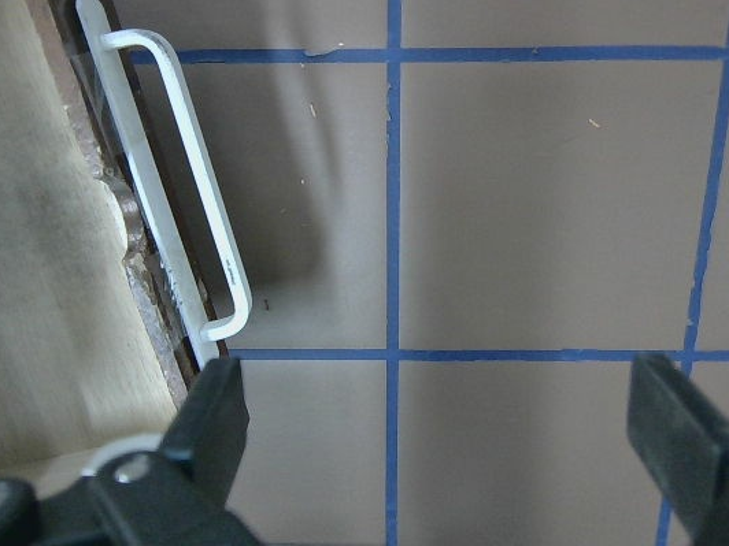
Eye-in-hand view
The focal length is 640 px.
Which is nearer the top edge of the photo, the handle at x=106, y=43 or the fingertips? the handle at x=106, y=43
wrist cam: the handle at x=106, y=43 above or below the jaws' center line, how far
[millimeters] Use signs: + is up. +89
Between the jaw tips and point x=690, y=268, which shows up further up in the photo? point x=690, y=268
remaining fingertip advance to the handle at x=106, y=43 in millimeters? 164
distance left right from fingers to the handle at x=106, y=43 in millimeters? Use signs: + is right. -150
